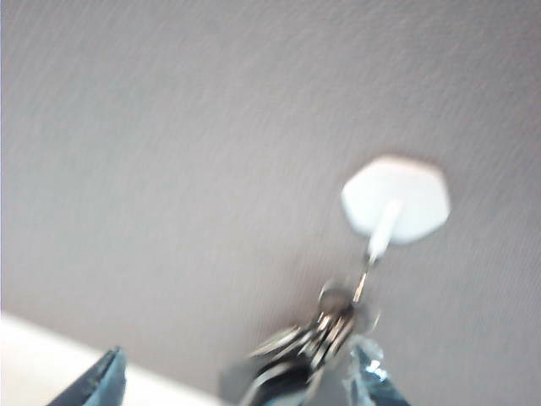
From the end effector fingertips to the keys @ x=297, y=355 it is 8.5 cm.
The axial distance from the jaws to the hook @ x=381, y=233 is 4.1 cm.
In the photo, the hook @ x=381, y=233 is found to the right of the gripper.
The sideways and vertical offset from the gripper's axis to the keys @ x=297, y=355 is 1.8 cm to the right and 6.7 cm down.
